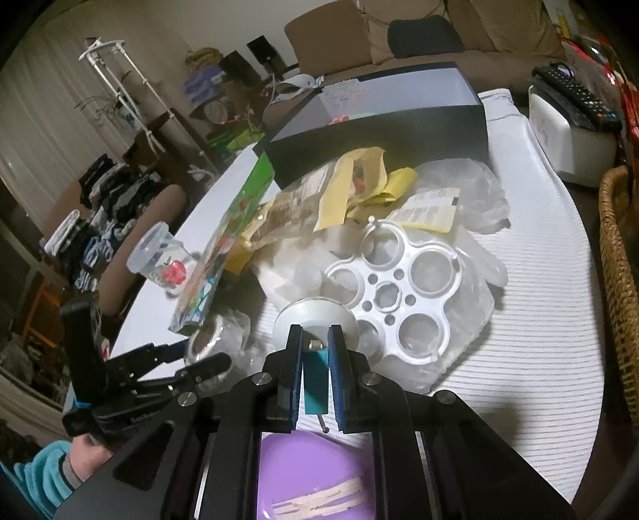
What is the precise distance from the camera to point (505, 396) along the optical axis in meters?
0.126

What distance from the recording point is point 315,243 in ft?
0.745

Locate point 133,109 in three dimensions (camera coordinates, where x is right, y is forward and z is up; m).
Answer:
(-1.023, 0.900, 0.883)

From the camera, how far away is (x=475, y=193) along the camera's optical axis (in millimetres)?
197

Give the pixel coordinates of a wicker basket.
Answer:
(619,280)

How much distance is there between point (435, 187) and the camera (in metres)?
0.213

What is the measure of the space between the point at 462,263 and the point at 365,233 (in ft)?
0.263

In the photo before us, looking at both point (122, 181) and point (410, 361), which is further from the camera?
point (122, 181)

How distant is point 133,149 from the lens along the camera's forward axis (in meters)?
1.145

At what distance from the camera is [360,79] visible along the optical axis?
0.406 meters

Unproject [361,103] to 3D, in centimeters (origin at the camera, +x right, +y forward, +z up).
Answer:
(10.4, 45.6, 35.8)

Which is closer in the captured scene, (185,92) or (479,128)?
(479,128)

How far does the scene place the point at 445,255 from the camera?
0.501ft

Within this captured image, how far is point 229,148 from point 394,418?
1.722m

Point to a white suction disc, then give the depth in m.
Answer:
[316,316], 0.123 m

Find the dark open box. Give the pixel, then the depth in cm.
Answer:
(380,120), 23.1 cm

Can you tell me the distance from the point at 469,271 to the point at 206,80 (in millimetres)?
2154

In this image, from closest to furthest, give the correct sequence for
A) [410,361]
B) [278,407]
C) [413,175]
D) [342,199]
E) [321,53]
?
[278,407], [410,361], [342,199], [413,175], [321,53]

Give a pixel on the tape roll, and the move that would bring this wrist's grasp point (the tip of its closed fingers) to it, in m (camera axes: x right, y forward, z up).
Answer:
(206,340), offset (-0.109, 0.093, -0.039)

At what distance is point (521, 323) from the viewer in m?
0.149

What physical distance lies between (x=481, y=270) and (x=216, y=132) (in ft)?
6.701
